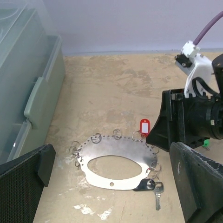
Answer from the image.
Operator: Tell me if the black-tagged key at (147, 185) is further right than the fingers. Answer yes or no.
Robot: yes
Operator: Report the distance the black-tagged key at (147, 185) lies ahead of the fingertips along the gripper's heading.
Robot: 7.6 centimeters
